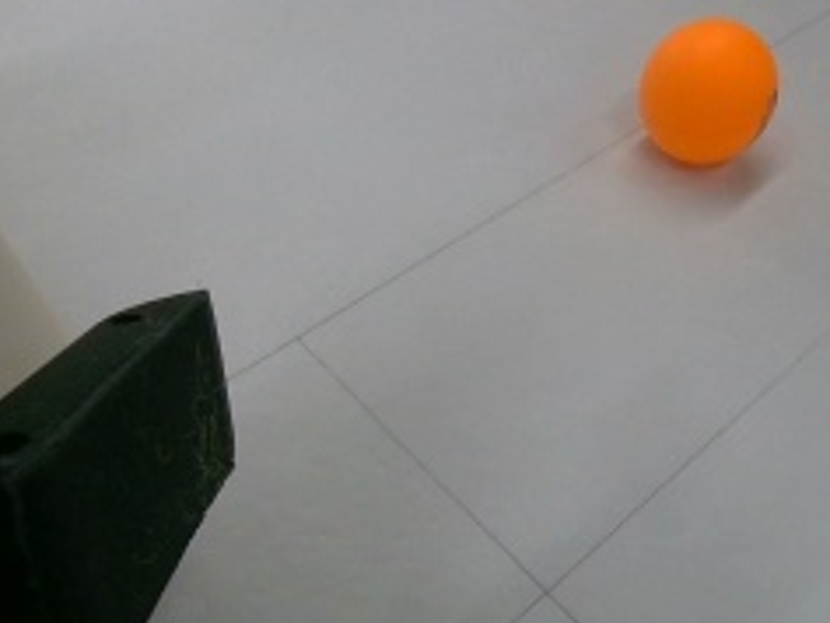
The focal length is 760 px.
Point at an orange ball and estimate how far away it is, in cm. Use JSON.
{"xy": [712, 68], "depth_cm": 20.8}
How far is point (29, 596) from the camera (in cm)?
6.4
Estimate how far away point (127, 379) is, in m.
0.07
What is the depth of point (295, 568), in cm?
15.9
